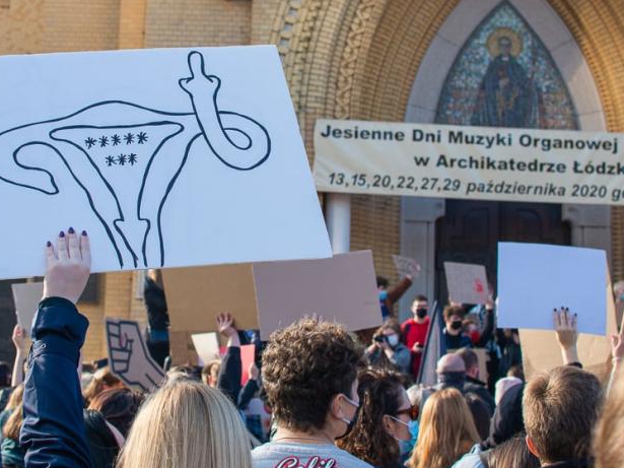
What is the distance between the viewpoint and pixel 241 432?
6.99 ft

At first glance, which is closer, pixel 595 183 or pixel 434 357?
pixel 434 357

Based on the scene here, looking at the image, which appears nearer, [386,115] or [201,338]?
[201,338]

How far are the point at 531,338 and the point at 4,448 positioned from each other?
3.67 metres

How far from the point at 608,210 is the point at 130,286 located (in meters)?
6.66

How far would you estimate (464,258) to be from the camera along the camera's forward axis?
14.0m

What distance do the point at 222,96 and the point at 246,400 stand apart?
3.31 meters

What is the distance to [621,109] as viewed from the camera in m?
13.9

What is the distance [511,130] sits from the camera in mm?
12221

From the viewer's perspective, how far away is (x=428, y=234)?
45.5ft

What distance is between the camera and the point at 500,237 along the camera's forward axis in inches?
556

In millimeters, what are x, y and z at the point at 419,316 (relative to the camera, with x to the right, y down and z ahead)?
(1085, 829, 10072)

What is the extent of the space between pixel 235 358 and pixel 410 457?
1050 millimetres

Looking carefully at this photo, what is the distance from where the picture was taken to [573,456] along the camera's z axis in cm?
275

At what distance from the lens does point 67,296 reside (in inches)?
99.1

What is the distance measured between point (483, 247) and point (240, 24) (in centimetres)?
453

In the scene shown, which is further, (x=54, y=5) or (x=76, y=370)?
(x=54, y=5)

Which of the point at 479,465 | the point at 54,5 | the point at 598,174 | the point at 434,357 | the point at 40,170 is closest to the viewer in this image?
the point at 40,170

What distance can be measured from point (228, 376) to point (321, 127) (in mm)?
7072

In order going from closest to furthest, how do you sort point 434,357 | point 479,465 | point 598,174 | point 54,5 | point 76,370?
point 76,370, point 479,465, point 434,357, point 598,174, point 54,5

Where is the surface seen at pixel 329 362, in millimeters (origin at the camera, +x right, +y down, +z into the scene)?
(49, 365, 2825)

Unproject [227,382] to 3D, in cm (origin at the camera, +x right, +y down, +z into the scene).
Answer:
(-44, 78, 524)

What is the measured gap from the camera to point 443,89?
1433cm
